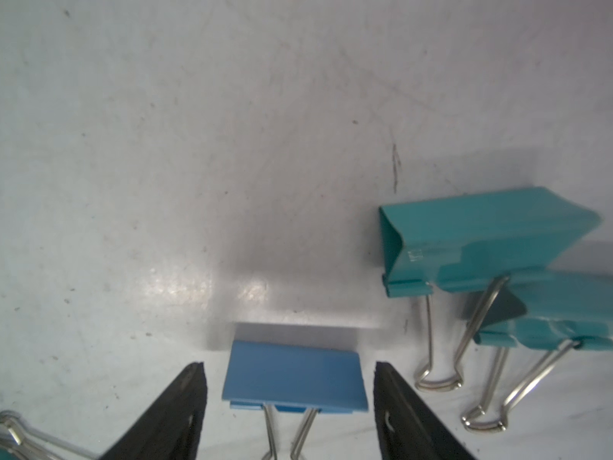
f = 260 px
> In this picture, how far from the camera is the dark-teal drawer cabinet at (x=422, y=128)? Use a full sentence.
I'd need a view that shows the dark-teal drawer cabinet, and this one doesn't.
> How much distance separates the camera from the spot at (x=152, y=176)? Use a full sentence.
Relative to the camera, the spot at (x=152, y=176) sits at a depth of 7.6cm.
> Give me the depth of the tabletop at (x=90, y=159). Use a full sentence.
In camera coordinates, the tabletop at (x=90, y=159) has a depth of 7.3cm.
> Guess how far the light-blue binder clip at (x=295, y=378) is from the lens. Use a full sentence.
The estimated depth of the light-blue binder clip at (x=295, y=378) from the camera is 9.3cm.
> Distance of the spot at (x=353, y=254) from the lens? Use a full sentence.
The estimated depth of the spot at (x=353, y=254) from the camera is 9.0cm.
